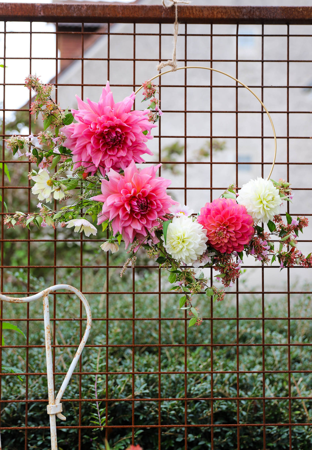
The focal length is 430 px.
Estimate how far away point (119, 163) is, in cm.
69.6
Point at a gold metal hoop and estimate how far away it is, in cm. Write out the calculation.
Location: (236, 80)
Opposite edges: (177, 67), (275, 133)
Span in the image = √((275 - 177)² + (133 - 67)²) = 118 px
True span ≈ 21.0 cm
Depth = focal length × true span / span in the image = 430 × 21.0 / 118 = 76.5 cm
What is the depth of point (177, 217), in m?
0.69
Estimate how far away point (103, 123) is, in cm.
66.8
